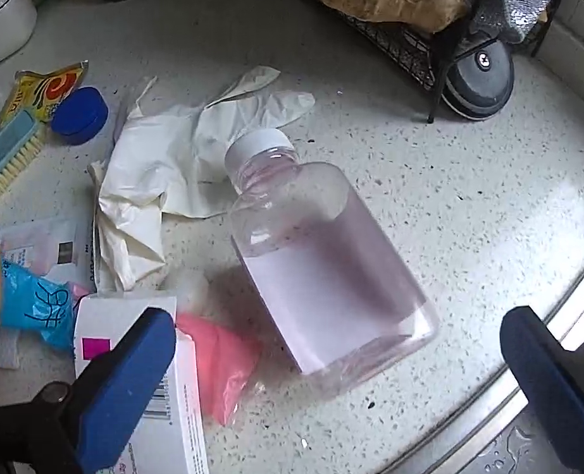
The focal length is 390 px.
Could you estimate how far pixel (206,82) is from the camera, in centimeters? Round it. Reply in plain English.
The range from the camera to pixel (206,82) is 28 centimeters.

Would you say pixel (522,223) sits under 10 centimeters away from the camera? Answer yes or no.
No.

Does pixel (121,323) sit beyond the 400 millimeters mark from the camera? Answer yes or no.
No.

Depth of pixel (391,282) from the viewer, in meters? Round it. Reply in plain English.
The estimated depth of pixel (391,282) from the camera is 0.16 meters.

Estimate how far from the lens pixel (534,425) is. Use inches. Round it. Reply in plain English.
The range from the camera to pixel (534,425) is 7 inches.

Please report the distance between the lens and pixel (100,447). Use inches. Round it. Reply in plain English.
Pixel (100,447) lies at roughly 3 inches from the camera.

